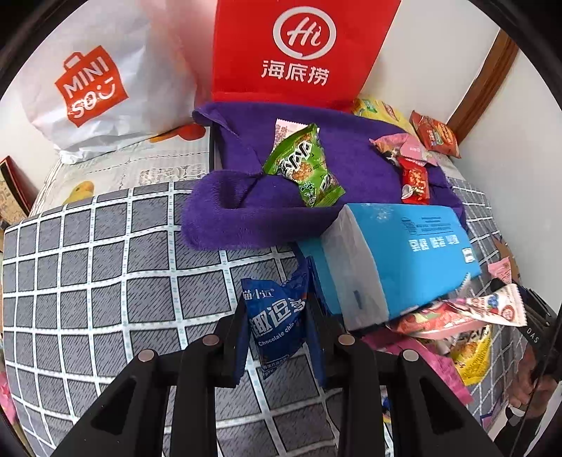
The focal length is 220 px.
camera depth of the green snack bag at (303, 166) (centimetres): 18
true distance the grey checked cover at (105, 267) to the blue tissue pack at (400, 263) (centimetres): 23
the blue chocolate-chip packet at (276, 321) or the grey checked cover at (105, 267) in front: blue chocolate-chip packet
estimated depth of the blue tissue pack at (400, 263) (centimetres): 13
